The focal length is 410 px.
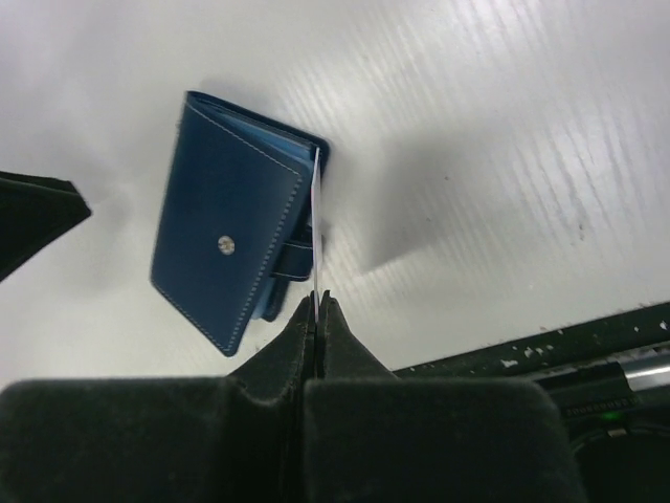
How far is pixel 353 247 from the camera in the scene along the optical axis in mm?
204

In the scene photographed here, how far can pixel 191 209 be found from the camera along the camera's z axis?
0.640 feet

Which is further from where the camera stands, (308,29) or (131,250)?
(131,250)

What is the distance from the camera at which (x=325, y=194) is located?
19.8 centimetres

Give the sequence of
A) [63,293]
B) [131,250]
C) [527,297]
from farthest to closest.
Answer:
[63,293] > [131,250] > [527,297]

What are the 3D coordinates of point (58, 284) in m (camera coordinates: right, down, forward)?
(-0.187, 0.021, 0.272)

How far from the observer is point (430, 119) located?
17.4cm

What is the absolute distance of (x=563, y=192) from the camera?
0.169 metres

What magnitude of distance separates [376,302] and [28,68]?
0.225 m

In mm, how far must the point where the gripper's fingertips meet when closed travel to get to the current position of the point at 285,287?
78

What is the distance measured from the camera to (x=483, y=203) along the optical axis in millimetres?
180

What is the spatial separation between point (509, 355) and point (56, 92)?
0.910 ft

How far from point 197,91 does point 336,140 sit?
0.240 feet

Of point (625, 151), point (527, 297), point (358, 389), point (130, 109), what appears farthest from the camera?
point (130, 109)

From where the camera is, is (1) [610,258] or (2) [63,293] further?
(2) [63,293]

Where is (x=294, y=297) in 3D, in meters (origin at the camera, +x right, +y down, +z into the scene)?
(-0.023, 0.024, 0.224)

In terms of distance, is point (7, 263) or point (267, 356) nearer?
point (267, 356)

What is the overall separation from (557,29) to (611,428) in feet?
0.577

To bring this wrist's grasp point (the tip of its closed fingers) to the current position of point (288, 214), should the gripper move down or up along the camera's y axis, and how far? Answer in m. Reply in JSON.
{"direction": "up", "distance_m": 0.036}

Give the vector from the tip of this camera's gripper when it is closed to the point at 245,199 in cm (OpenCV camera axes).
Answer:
(-3.3, -4.2, 2.4)

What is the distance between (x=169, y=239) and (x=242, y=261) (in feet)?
0.178

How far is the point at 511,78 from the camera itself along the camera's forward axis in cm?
16.0

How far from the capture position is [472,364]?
210 mm

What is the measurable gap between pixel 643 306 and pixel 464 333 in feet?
0.252

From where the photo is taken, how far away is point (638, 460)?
0.172 m

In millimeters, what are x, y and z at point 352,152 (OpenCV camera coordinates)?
(7, -46, 188)

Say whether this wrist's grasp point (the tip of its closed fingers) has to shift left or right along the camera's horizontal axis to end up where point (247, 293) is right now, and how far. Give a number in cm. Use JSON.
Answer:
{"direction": "left", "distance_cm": 3.4}
